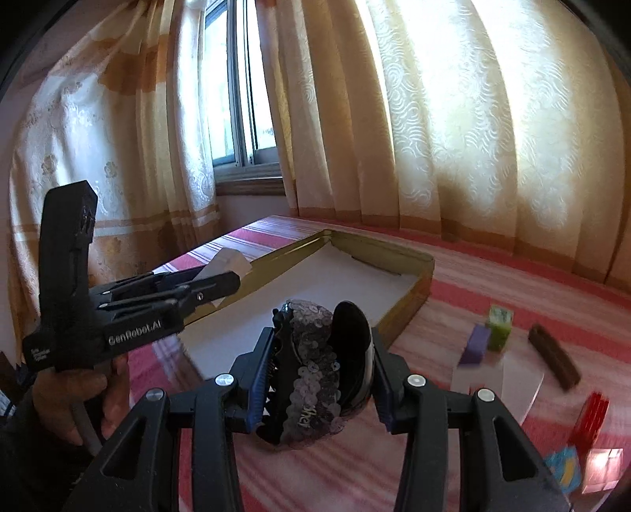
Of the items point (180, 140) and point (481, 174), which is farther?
point (180, 140)

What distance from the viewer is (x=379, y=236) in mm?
488

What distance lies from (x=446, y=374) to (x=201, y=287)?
0.729ft

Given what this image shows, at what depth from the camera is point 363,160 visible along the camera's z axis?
18.28 inches

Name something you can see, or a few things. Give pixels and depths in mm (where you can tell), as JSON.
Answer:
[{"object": "purple block", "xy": [475, 345], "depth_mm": 169}, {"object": "charger", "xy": [229, 262], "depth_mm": 184}, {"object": "green block", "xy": [500, 329], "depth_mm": 189}, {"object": "dark brown bar", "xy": [554, 357]}]

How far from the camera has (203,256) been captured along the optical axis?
486 millimetres

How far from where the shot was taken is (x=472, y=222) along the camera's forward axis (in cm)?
39.7

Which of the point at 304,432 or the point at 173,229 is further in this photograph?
the point at 173,229

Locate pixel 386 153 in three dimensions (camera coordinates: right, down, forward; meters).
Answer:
(0.135, -0.236, 0.428)

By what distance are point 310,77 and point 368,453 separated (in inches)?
24.78

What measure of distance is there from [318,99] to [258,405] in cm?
55.6

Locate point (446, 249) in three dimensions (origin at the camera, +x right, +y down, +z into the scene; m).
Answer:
(0.242, -0.042, 0.414)

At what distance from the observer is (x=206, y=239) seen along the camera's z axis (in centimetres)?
92.1

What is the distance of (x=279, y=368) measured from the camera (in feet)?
0.294

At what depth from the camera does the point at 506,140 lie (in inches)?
10.59

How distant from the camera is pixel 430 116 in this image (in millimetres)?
360

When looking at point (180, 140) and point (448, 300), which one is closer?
point (448, 300)

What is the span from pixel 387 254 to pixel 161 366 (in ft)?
1.099
